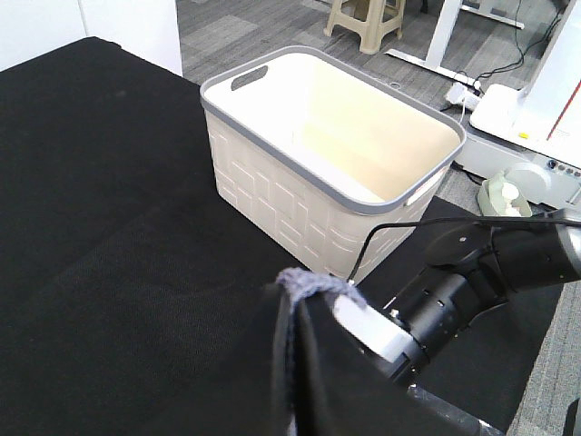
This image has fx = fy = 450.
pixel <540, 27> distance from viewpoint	3297 mm.
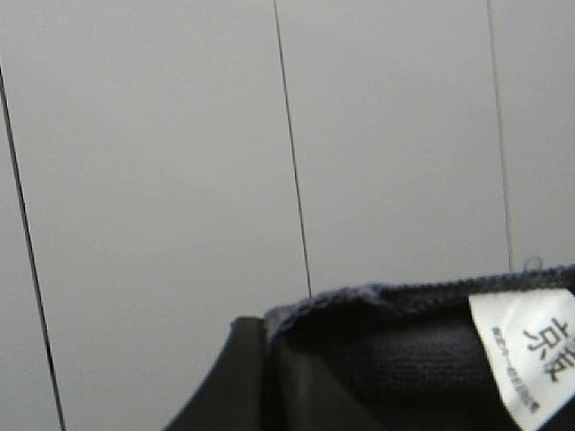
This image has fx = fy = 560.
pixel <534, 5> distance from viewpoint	744 mm.
